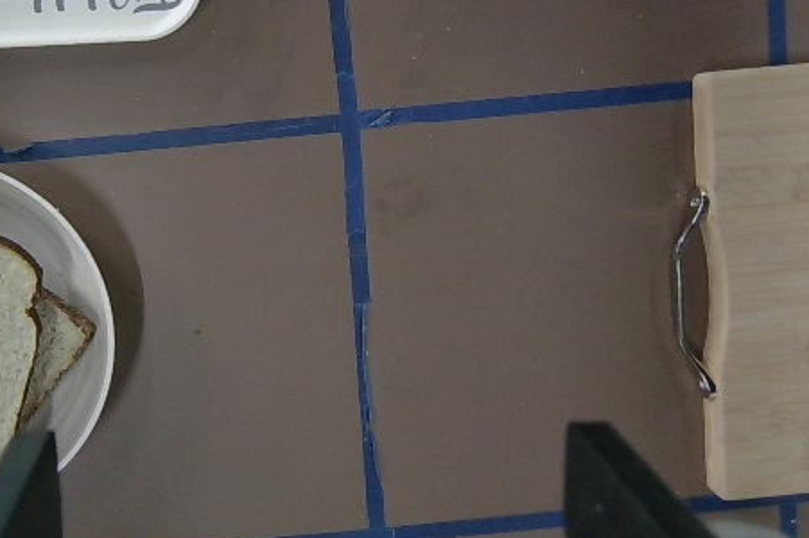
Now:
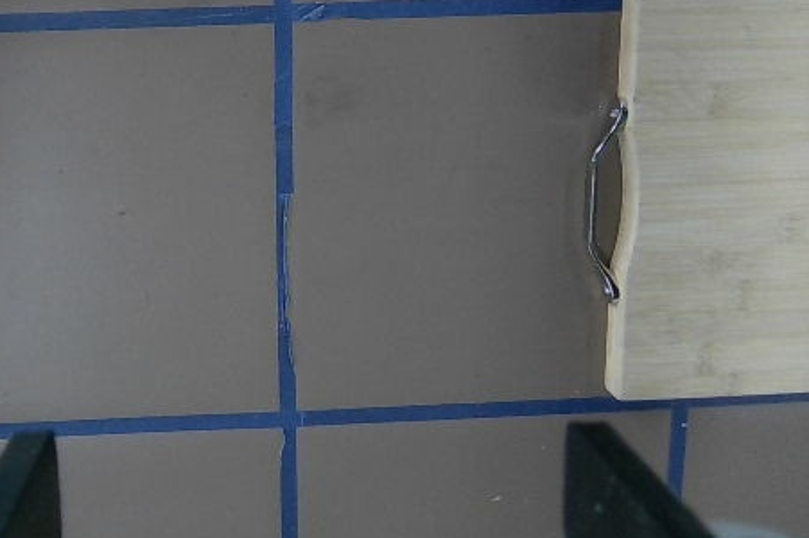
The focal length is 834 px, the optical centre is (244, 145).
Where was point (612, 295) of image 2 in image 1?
[708, 389]
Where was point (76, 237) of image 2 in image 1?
[152, 359]
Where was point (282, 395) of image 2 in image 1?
[370, 511]
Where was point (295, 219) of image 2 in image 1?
[374, 328]
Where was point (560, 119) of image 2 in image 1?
[639, 211]
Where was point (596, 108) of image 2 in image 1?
[674, 198]
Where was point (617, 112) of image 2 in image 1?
[698, 201]
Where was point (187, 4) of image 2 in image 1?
[254, 119]
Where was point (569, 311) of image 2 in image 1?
[663, 407]
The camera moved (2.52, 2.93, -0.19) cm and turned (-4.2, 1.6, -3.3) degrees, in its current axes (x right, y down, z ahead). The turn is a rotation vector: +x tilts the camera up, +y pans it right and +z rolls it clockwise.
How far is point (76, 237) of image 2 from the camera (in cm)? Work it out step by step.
Match in image 1: (152, 359)
Lens distortion: small
Corrected for the turn = (152, 359) rotated by (4.2, -1.6, 3.3) degrees = (120, 289)
Parallax in y = 289 - 237 = 52 px
Pixels from centre = 289 - 145 = 144 px
Depth = (focal length * move down - pixels from centre * move ahead) / parallax = (834 * 2.93 - 144 * (-0.19)) / 52 = (2443.62 - (-27.36)) / 52 = 2470.98 / 52 = 47.5 cm
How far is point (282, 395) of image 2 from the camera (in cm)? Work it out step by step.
Match in image 1: (370, 511)
Lens distortion: small
Corrected for the turn = (370, 511) rotated by (4.2, -1.6, 3.3) degrees = (324, 445)
Parallax in y = 445 - 395 = 50 px
Pixels from centre = 445 - 145 = 300 px
Depth = (focal length * move down - pixels from centre * move ahead) / parallax = (834 * 2.93 - 300 * (-0.19)) / 50 = (2443.62 - (-57)) / 50 = 2500.62 / 50 = 50.0 cm
